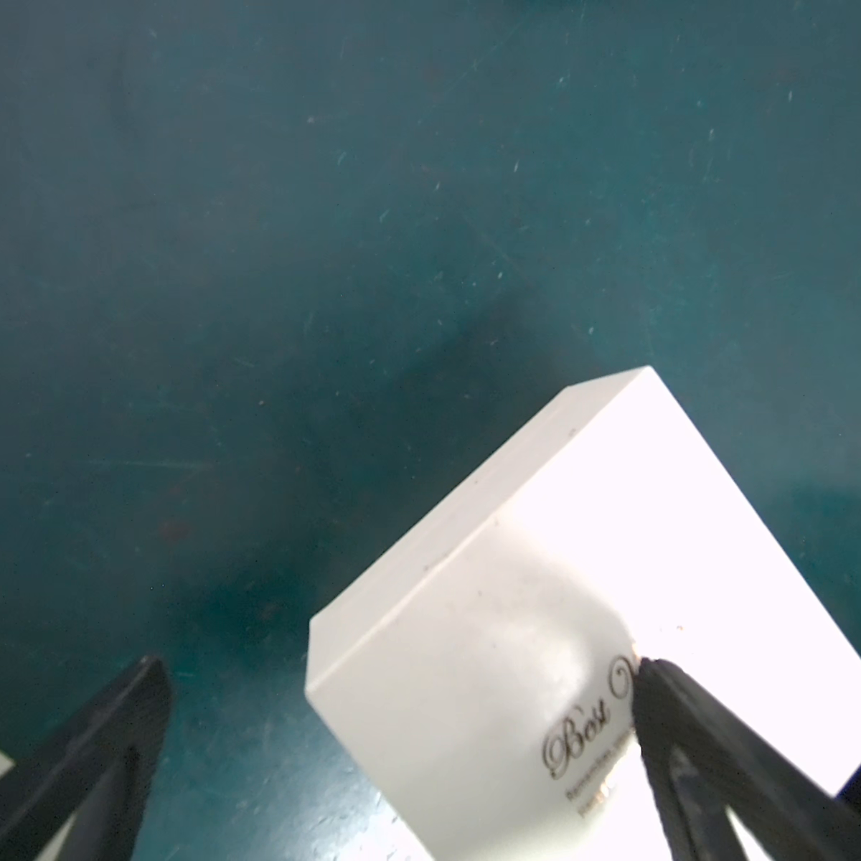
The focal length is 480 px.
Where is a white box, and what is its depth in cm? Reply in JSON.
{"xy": [598, 551], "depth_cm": 9.1}
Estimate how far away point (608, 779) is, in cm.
8.9
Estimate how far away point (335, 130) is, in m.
0.125
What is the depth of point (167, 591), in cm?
11.4
